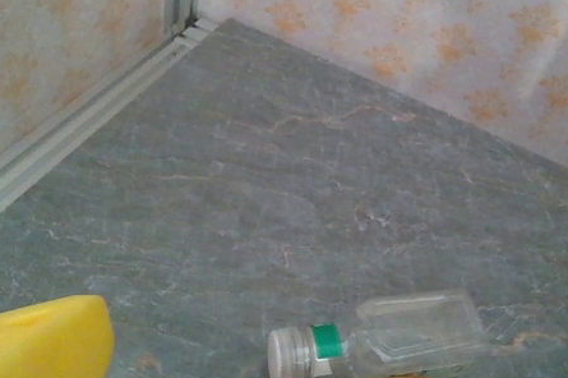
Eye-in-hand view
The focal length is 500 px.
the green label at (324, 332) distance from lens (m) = 0.360
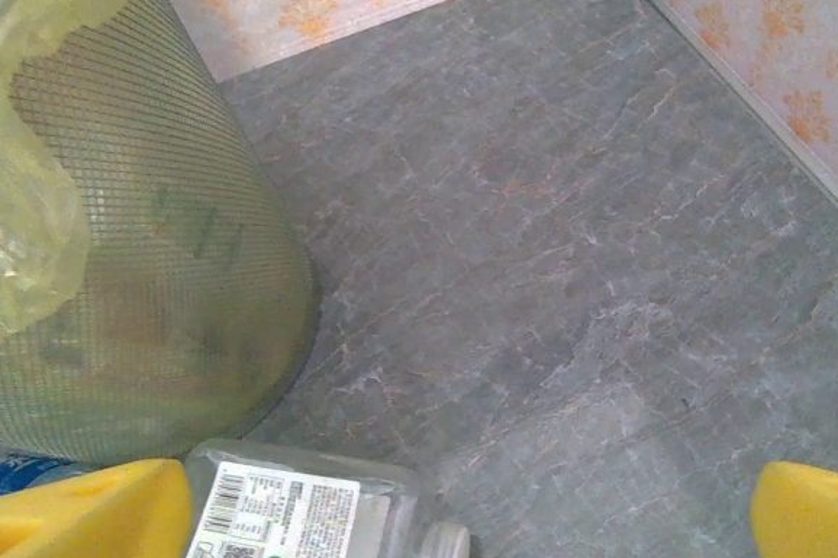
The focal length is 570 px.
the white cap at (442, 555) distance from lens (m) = 0.281
